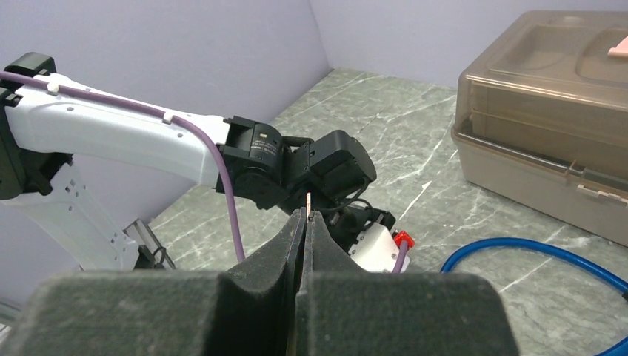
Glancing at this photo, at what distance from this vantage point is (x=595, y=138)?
35.0 cm

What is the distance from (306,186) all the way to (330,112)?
0.534 metres

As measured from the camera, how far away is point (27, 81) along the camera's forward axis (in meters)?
0.282

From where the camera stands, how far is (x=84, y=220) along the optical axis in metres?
0.398

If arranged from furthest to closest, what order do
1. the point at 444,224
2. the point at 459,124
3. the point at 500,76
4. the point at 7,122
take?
the point at 444,224, the point at 459,124, the point at 500,76, the point at 7,122

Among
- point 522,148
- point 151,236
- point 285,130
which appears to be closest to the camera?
point 522,148

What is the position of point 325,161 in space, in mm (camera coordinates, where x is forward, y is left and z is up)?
(328, -6, 16)

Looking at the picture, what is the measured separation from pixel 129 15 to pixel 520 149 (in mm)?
747

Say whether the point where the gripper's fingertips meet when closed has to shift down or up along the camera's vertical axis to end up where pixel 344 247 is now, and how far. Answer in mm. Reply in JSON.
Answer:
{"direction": "down", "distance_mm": 69}

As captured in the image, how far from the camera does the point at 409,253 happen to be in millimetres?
506

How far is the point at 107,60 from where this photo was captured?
0.644m

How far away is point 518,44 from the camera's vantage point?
438 mm

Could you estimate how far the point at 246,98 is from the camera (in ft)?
2.902

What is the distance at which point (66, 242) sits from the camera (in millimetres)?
405

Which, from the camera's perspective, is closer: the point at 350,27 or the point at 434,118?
the point at 434,118

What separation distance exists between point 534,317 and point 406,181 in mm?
288

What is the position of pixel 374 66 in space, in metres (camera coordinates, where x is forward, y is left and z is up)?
(0.898, -0.153, 0.308)

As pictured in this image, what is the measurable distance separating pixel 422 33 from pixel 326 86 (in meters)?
0.317

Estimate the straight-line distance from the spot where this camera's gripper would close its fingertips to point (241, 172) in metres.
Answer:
0.184

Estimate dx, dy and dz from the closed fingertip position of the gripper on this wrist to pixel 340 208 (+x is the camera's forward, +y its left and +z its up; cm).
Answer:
(22.5, -3.0, -1.8)

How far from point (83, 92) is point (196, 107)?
1.707 ft

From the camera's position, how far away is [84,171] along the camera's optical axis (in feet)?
2.256

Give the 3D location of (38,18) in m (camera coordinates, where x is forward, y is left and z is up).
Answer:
(0.558, 0.492, 0.276)

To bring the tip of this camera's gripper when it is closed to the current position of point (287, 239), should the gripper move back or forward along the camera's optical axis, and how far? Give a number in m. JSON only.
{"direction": "back", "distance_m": 0.046}

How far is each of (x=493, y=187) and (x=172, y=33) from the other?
2.354ft

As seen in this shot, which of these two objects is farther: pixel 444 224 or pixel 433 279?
pixel 444 224

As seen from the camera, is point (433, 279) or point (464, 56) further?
point (464, 56)
